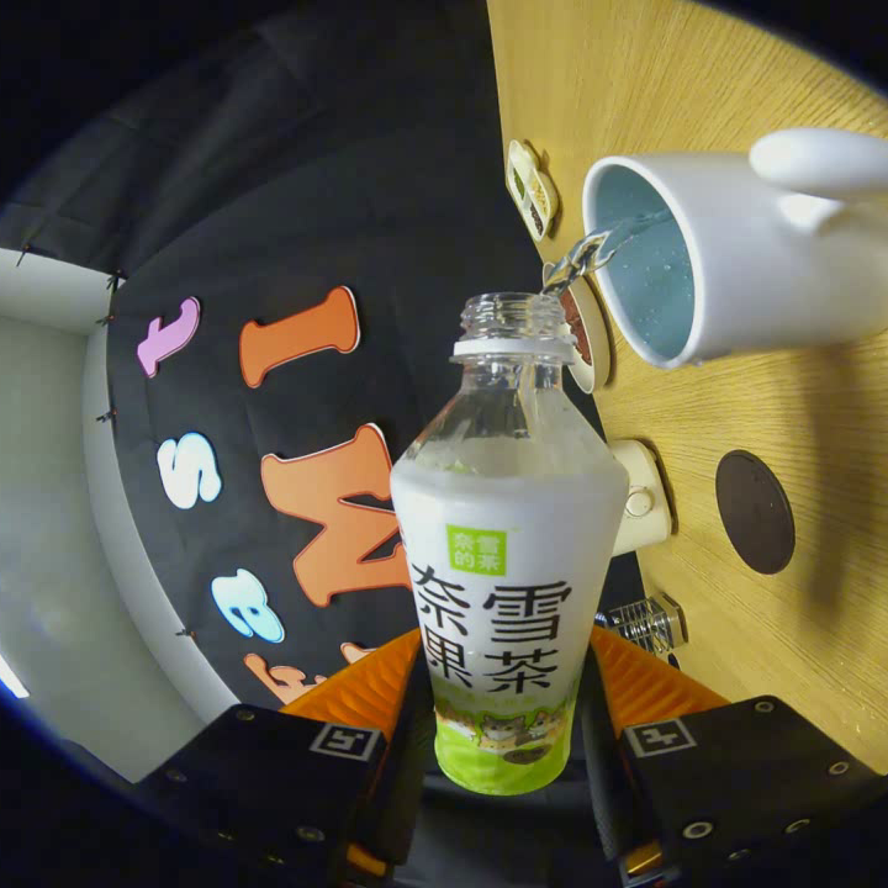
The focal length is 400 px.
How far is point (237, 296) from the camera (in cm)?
69.7
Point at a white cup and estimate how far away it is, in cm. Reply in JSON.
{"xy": [744, 267], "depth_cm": 7.5}
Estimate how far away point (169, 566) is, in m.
0.803
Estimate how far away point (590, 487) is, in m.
0.081
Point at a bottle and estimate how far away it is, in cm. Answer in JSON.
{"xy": [508, 476], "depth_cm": 7.9}
